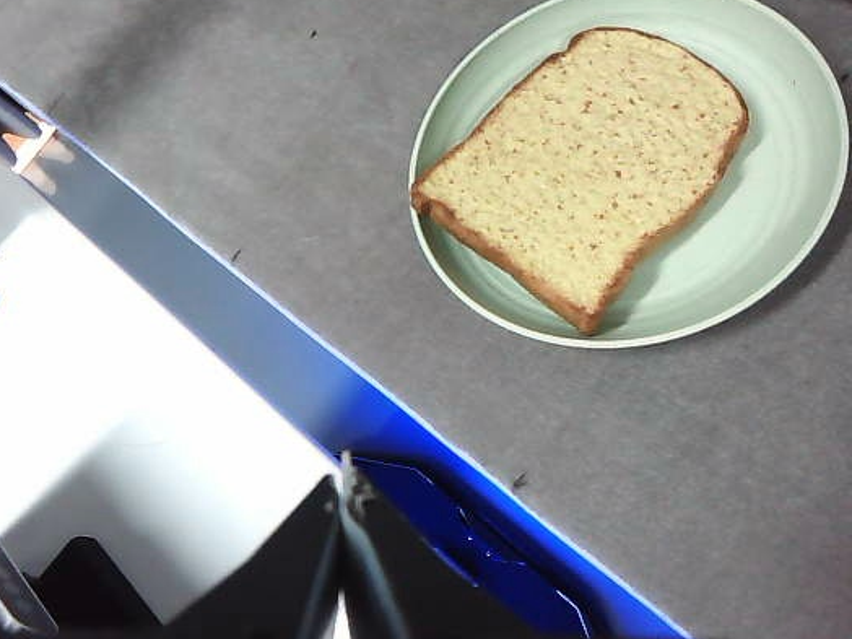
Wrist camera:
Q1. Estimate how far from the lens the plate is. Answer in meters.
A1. Its depth is about 0.34 m.

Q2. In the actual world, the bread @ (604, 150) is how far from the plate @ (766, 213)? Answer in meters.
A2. Close to 0.08 m.

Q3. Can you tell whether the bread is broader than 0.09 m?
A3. yes

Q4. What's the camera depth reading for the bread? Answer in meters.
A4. 0.36 m from the camera.

